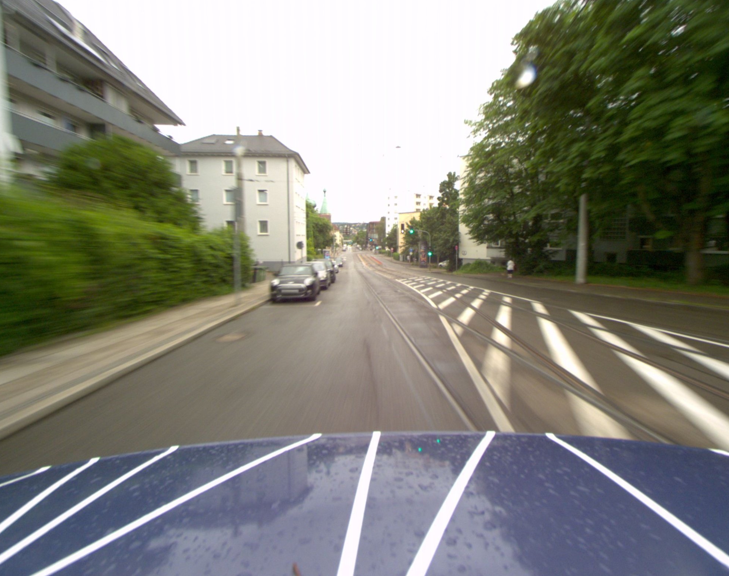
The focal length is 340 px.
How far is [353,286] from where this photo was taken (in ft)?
67.5

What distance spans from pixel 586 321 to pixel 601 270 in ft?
57.3

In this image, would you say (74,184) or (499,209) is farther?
(499,209)

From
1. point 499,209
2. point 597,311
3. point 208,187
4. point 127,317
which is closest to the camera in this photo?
point 127,317

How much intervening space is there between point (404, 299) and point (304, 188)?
34002mm

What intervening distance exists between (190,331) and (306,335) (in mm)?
2579

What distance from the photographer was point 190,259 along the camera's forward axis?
11.1 metres

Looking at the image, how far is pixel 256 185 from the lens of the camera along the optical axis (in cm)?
3605

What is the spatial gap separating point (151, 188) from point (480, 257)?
1317 inches

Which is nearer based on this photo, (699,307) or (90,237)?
(90,237)

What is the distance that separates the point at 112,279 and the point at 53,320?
1.81m

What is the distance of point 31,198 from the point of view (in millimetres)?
6326

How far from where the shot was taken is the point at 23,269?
5.42m

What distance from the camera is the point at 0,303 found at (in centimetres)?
526

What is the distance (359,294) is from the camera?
631 inches

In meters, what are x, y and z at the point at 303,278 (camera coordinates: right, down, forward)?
(-2.32, -0.40, 13.21)

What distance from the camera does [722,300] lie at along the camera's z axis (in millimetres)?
11760

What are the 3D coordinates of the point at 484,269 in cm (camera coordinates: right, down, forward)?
(1272, -196, 3512)

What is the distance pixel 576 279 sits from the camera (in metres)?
21.4

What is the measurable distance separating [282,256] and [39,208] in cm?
3146

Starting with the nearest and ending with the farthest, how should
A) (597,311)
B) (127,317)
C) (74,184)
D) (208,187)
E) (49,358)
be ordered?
(49,358) < (127,317) < (597,311) < (74,184) < (208,187)

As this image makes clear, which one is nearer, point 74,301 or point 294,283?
point 74,301

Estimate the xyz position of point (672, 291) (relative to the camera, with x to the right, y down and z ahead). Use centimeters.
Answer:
(1331, 17, 1410)
